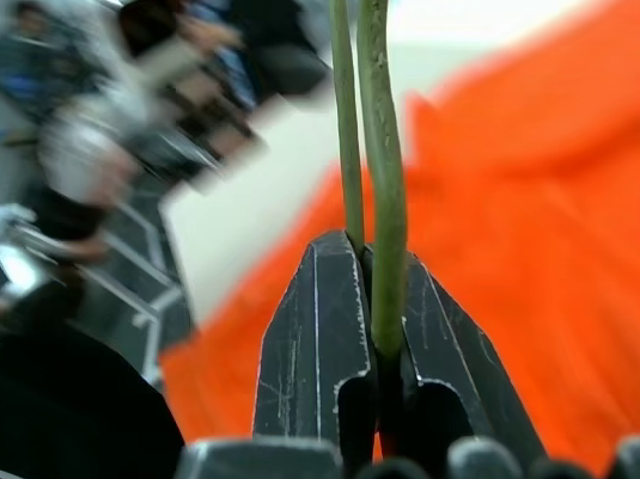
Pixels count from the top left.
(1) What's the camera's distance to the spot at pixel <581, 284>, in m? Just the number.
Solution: 0.230
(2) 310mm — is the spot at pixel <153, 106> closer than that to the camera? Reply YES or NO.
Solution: YES
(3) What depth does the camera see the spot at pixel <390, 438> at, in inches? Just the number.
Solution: 2.6
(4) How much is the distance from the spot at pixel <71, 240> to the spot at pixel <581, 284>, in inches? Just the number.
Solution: 13.8
